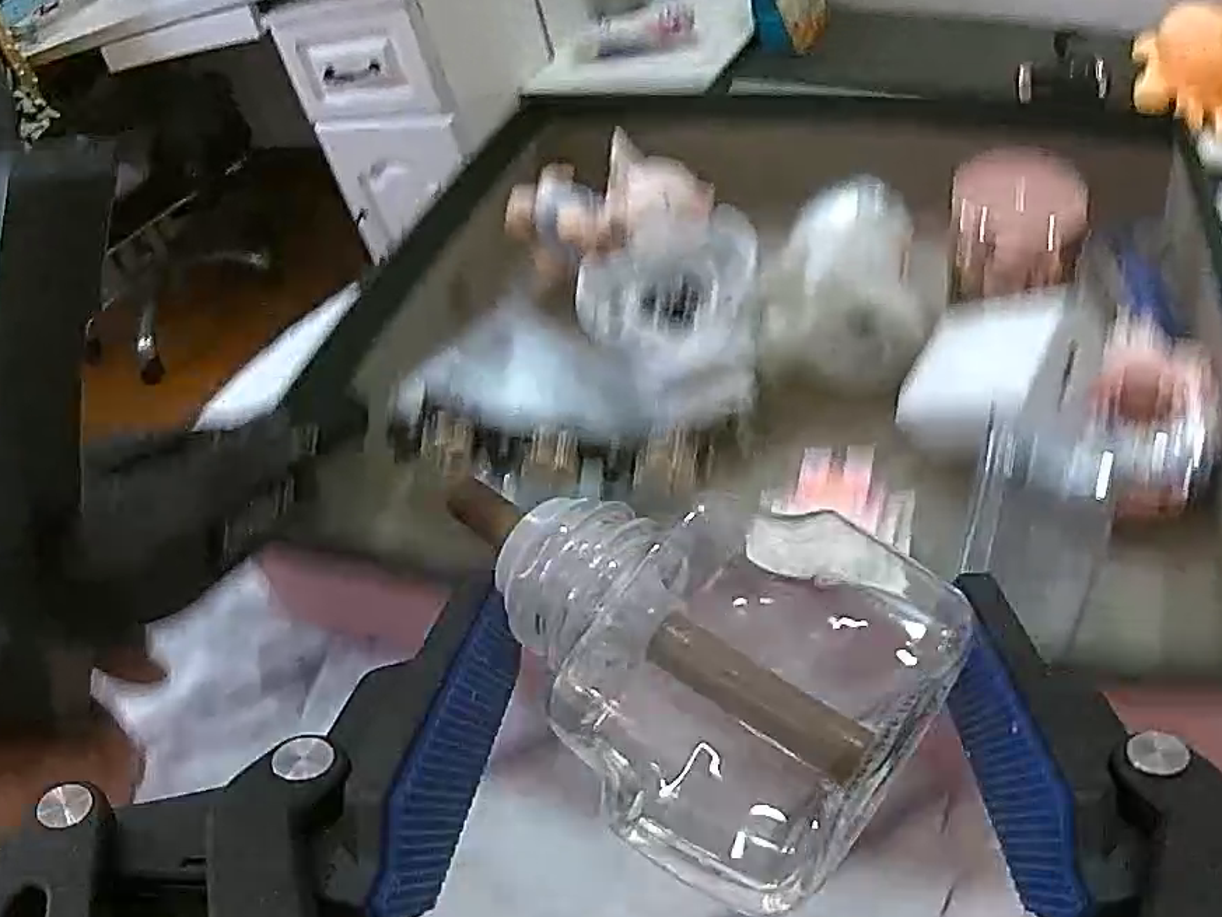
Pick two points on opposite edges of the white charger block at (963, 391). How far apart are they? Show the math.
Actual size ≈ 5.2 cm
Endpoints: (930, 451), (1019, 296)
Size in pixels = √((1019 − 930)² + (451 − 296)²) = 179 px
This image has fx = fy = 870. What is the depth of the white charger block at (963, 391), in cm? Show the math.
Depth = focal length × actual size ÷ size in pixels = 870 × 5.2 ÷ 179 = 25.3 cm
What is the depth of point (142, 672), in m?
0.154
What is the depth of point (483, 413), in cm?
24.6
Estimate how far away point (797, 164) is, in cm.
35.3
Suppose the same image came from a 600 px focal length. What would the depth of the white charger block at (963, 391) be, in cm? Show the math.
Depth = focal length × actual size ÷ size in pixels = 600 × 5.2 ÷ 179 = 17.4 cm
